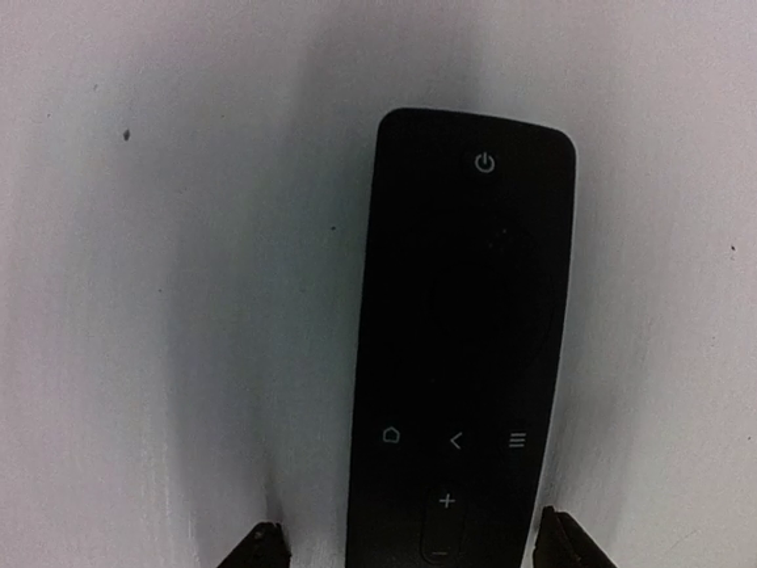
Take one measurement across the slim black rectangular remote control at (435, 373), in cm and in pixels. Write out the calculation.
Actual span ≈ 3.8 cm
Endpoints: (357, 367), (553, 384)
Apparent span = √((553 − 357)² + (384 − 367)²) = 197 px
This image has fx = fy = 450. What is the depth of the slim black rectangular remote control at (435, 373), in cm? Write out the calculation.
Depth = focal length × actual span / apparent span = 450 × 3.8 / 197 = 8.7 cm
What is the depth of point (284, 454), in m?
0.092
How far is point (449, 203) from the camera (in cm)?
8.0
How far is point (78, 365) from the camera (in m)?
0.088
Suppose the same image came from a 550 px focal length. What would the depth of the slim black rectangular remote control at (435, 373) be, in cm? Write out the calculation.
Depth = focal length × actual span / apparent span = 550 × 3.8 / 197 = 10.6 cm
